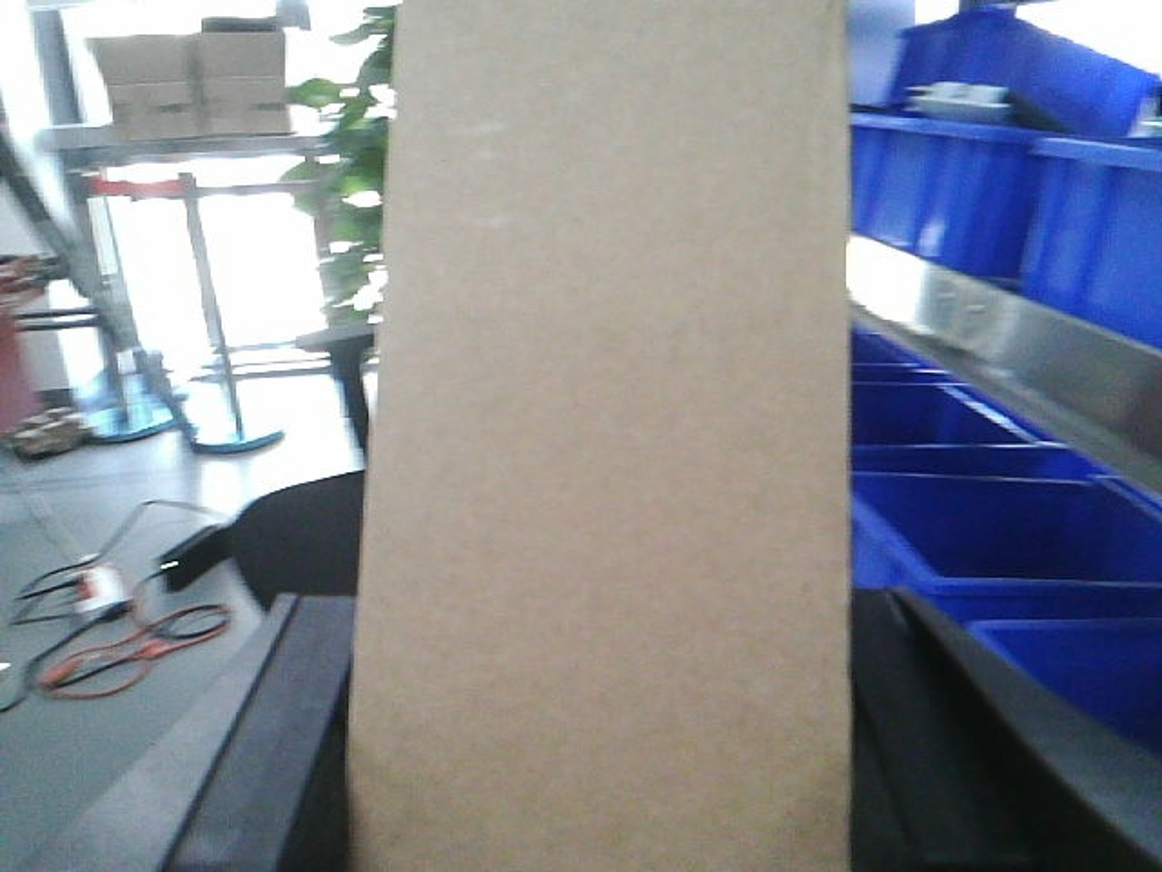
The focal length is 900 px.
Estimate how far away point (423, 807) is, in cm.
8.4
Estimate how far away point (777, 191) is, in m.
0.091
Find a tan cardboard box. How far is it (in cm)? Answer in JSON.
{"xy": [609, 364], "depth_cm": 8.9}
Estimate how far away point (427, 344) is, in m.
0.089
